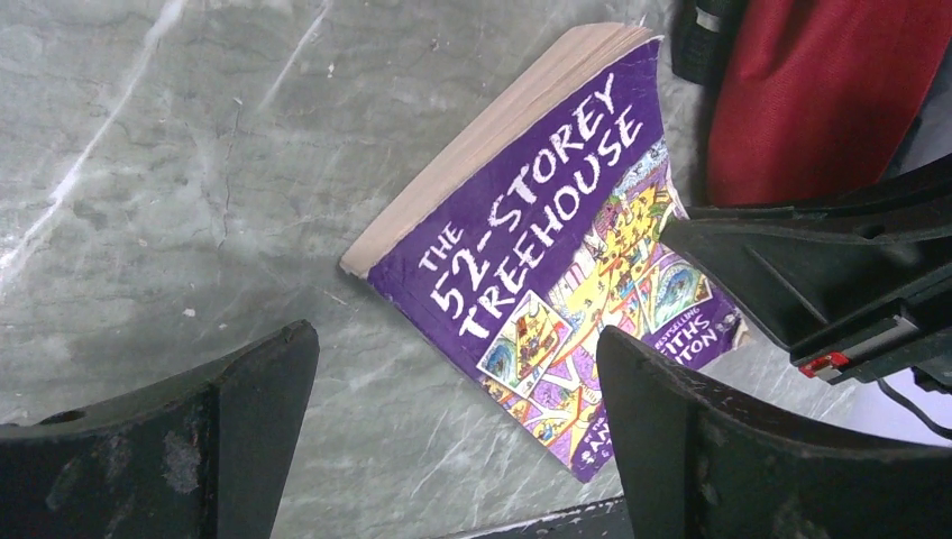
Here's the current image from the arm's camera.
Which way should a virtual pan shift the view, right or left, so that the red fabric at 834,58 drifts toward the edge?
left
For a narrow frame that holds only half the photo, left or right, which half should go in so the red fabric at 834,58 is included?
right
